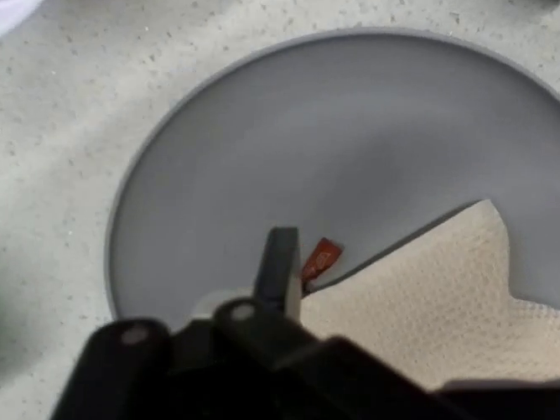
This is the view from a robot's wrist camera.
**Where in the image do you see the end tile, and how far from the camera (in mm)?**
End tile not visible.

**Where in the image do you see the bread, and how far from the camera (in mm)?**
Not found.

**How far does the beige cloth near [432, 295] sit from the spot at [282, 274]? (in mm)**
174

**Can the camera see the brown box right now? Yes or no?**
No.

**Find a plate and give the pixel.**
[353, 110]

